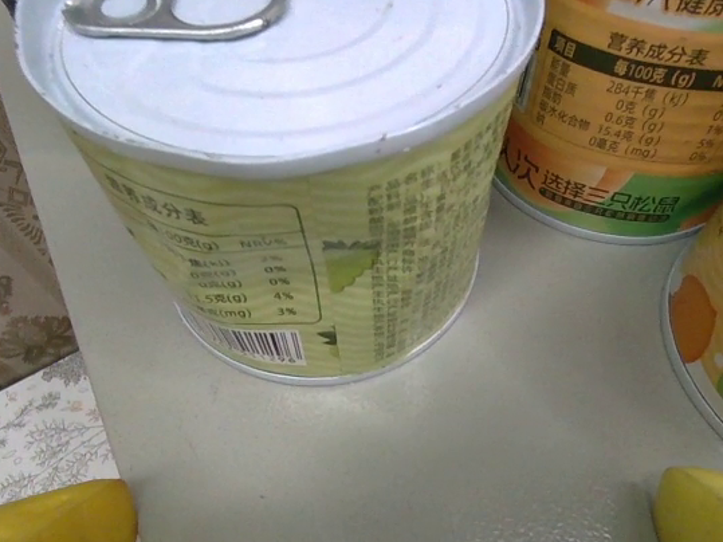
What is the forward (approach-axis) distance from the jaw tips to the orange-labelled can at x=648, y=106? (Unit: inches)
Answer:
1.3 inches
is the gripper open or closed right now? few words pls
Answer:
Open, fingers wide apart
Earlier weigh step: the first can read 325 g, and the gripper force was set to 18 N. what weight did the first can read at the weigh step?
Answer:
The first can read 325 g.
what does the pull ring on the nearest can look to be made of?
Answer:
It looks like metal.
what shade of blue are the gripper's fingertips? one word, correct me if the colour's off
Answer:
Yellow
